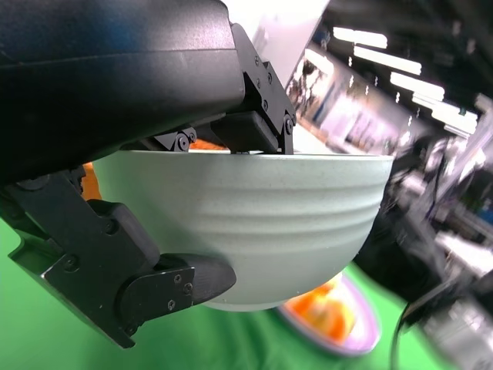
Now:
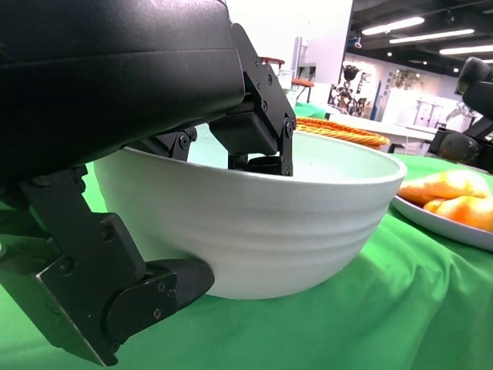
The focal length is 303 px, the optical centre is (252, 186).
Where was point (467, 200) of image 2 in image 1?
[313, 292]
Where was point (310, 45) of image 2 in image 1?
[271, 40]
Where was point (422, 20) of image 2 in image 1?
[385, 43]
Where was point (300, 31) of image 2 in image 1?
[267, 20]
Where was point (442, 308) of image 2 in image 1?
out of view
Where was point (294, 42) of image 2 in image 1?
[258, 29]
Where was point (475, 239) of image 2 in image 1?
[303, 332]
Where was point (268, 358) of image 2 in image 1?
out of view
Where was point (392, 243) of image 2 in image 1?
[231, 329]
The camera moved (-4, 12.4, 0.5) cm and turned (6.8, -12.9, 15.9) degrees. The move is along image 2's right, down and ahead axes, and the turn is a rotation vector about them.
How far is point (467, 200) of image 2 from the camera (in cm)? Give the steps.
Same point in image 1: (313, 292)
Lens distortion: small
Corrected for the turn = (313, 292) rotated by (-6.8, 12.9, -15.9) degrees = (430, 311)
Parallax in y = 311 - 200 = 111 px
Pixels from centre = 311 - 186 = 125 px
Depth = (focal length * move down - pixels from centre * move ahead) / parallax = (303 * 12.4 - 125 * 0.5) / 111 = (3757.2 - 62.5) / 111 = 3694.7 / 111 = 33.3 cm
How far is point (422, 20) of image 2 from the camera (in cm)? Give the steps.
Same point in image 1: (385, 43)
Lens distortion: small
Corrected for the turn = (385, 43) rotated by (-6.8, 12.9, -15.9) degrees = (420, 29)
Parallax in y = 29 - 20 = 9 px, too small to triangulate
Depth: about 526.1 cm
